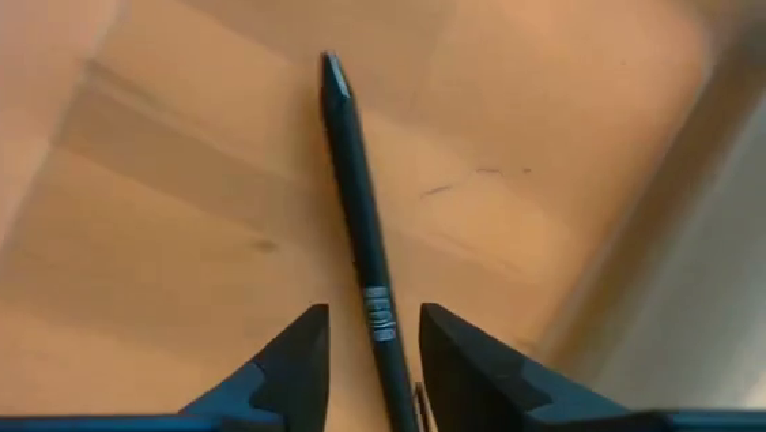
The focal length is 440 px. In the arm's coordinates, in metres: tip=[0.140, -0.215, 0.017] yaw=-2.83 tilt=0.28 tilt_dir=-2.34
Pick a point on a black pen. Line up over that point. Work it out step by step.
Black pen: pixel (357, 192)
Where the gripper would land: (350, 287)
Gap right in the picture ≈ 0.000 m
Gap up in the picture ≈ 0.029 m
Picture right, in the arm's axes = (cos(yaw), sin(yaw)) = (cos(-2.83), sin(-2.83)) = (-0.952, -0.307)
Picture up, in the arm's axes = (-sin(yaw), cos(yaw)) = (0.307, -0.952)
Move = gap right × picture right + gap up × picture up = 0.000 × (-0.952, -0.307) + 0.029 × (0.307, -0.952) = (0.009, -0.028) m
Goal = tip + move = (0.140, -0.215) + (0.009, -0.028) = (0.149, -0.243) m
Distance to move = √(0.009² + (-0.028)²) = 0.029 m
Lined up before moving (within 0.02 m)? 0.029 ≥ 0.02, so no
